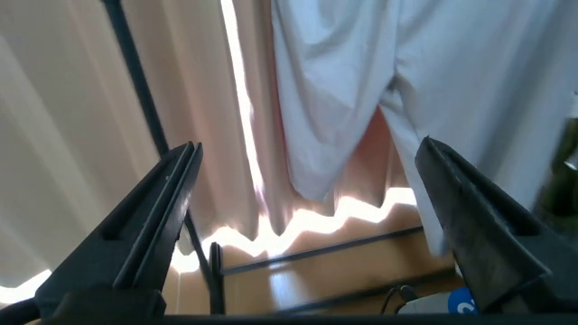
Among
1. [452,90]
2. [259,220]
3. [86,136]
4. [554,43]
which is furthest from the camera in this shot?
[259,220]

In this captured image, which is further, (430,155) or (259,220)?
(259,220)

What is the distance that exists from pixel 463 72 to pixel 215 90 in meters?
0.480

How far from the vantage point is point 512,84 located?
397mm

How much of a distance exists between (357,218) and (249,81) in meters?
0.593

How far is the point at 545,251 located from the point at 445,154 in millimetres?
62

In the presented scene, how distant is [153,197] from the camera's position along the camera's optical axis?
0.114m

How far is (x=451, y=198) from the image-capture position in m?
0.129

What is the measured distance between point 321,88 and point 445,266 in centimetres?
65.0

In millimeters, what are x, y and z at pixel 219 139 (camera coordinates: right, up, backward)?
(-165, 54, -741)

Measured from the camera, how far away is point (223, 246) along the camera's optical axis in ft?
3.104

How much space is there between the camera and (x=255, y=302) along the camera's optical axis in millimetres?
797

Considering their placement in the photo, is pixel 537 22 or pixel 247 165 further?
pixel 247 165

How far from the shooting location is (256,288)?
32.61 inches

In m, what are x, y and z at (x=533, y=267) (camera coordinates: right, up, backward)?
(0.072, -0.031, -0.084)

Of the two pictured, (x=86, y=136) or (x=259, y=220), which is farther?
(x=259, y=220)

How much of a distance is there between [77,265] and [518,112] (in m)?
0.505

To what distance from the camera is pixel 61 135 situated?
2.023 feet

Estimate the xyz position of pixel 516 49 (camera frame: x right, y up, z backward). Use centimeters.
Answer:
(29.8, 14.4, -37.6)

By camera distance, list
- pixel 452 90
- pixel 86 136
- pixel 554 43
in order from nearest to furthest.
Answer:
pixel 554 43 < pixel 452 90 < pixel 86 136

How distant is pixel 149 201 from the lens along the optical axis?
111 millimetres

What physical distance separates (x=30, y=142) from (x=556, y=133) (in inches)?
38.81

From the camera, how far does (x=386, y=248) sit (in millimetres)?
892
